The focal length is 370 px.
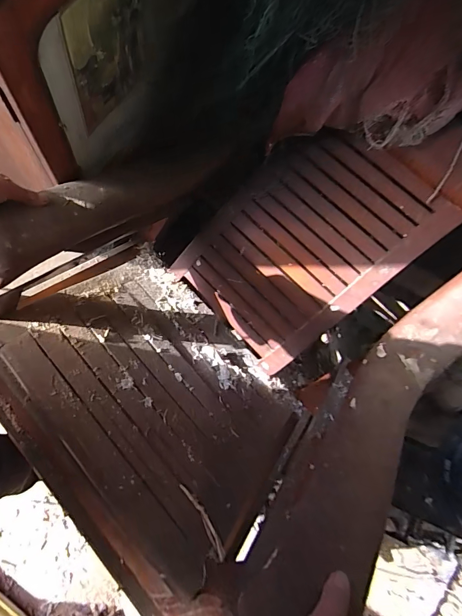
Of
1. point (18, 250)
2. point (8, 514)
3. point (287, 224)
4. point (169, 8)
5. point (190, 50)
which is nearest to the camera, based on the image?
point (18, 250)

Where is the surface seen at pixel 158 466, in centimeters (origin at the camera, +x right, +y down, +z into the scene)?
(-13.4, 25.8, 65.1)

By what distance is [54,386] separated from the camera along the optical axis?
60.6cm

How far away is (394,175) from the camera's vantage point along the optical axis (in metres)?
0.773

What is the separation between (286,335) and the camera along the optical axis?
0.916m

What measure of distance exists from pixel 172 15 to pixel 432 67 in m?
0.426

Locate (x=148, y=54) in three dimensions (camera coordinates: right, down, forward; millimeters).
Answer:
(-149, -453, 597)

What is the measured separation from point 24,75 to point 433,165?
704mm

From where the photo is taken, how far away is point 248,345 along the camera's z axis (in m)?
0.970

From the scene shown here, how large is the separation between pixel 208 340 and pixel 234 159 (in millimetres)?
427

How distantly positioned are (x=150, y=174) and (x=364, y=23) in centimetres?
41.4

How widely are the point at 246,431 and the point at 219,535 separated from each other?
21.1 cm

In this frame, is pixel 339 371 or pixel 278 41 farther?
pixel 339 371

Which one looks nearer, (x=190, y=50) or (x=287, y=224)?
(x=190, y=50)

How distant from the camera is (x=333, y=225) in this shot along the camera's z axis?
84.6 centimetres

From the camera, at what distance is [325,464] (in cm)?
58.8

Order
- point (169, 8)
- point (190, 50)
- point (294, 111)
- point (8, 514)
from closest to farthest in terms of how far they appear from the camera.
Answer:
point (169, 8), point (190, 50), point (294, 111), point (8, 514)

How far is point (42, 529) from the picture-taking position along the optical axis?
3.609ft

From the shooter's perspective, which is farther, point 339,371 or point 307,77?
point 339,371

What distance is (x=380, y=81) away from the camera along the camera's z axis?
639 mm

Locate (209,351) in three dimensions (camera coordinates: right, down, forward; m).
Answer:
(-0.066, 0.092, 0.899)

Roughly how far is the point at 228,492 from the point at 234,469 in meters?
0.047

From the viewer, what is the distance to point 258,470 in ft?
2.586
